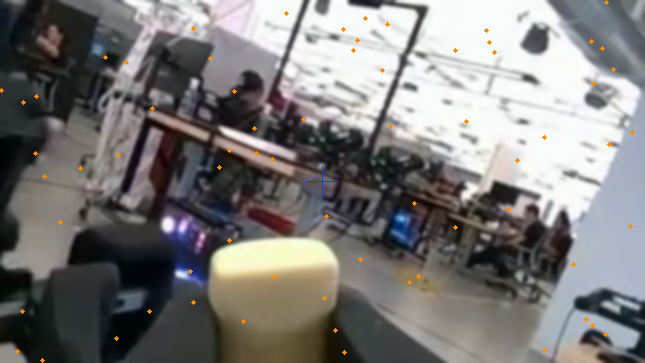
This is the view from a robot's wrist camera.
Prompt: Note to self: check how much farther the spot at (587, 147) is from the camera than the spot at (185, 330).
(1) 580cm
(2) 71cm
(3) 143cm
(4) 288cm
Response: 1

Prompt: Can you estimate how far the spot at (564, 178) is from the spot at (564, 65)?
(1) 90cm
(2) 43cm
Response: 1

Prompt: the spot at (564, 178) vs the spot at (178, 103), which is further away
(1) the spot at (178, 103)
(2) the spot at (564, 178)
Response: 2

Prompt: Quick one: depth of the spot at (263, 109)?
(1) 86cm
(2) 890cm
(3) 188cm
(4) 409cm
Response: 4

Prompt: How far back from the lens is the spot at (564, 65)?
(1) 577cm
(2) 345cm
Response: 1

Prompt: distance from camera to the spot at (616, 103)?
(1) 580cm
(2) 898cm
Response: 1

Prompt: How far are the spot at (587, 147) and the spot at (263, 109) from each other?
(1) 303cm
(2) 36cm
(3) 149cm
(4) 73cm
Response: 1

